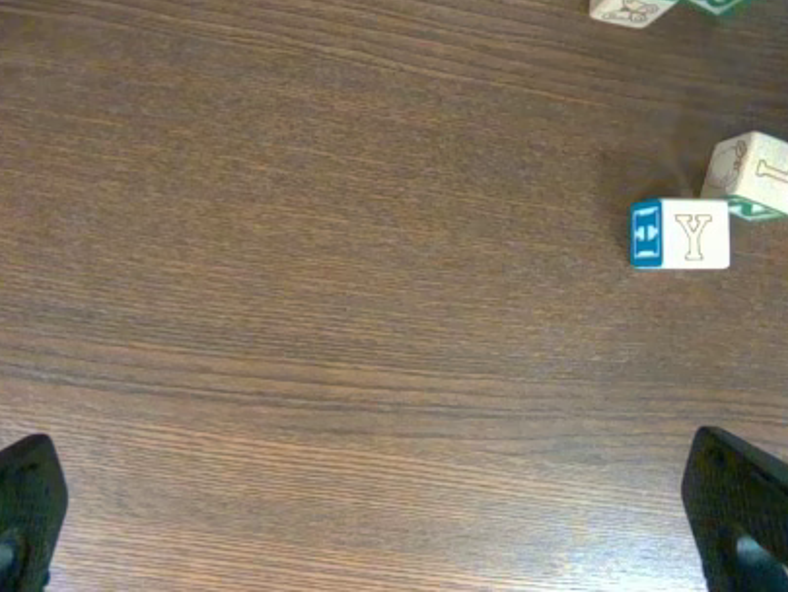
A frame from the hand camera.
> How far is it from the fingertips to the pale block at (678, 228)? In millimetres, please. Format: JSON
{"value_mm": 224}
